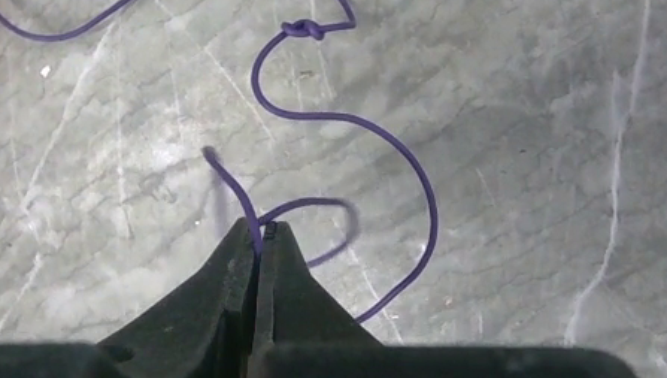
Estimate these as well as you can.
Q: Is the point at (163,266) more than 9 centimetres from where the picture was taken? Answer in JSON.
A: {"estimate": true}
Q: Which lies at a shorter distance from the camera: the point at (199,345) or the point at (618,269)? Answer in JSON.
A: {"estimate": "point at (199,345)"}
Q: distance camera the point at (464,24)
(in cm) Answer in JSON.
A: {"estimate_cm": 18.7}
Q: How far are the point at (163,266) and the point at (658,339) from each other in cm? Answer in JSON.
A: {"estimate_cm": 15.6}
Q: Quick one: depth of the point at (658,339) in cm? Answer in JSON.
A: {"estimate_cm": 20.0}
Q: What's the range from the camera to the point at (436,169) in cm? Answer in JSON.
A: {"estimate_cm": 19.8}
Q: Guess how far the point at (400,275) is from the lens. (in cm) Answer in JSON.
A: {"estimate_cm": 20.8}
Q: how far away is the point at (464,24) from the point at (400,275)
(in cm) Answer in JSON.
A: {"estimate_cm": 7.9}
